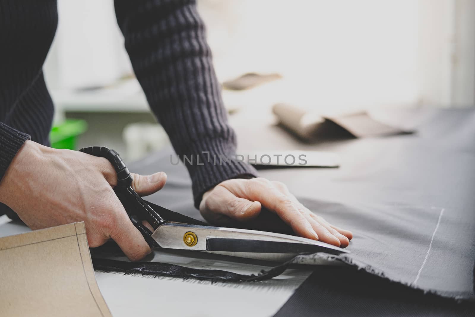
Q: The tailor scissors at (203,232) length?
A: 27.7 centimeters.
